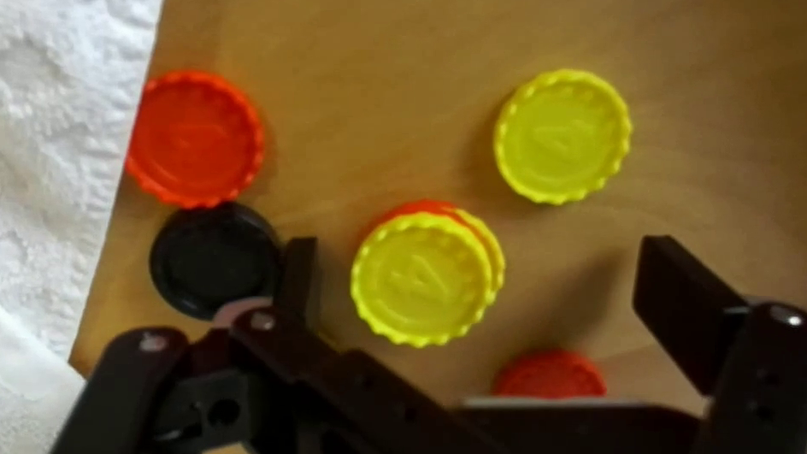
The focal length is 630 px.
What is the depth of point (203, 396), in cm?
11.1
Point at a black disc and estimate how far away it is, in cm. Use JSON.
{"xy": [216, 261], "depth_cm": 15.2}
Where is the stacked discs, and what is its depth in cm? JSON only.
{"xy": [421, 280], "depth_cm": 14.6}
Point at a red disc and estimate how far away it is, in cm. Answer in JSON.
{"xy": [194, 138], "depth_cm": 14.0}
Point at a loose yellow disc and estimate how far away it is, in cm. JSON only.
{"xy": [562, 138], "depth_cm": 14.6}
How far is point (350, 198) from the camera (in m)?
0.153
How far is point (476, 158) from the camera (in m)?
0.151
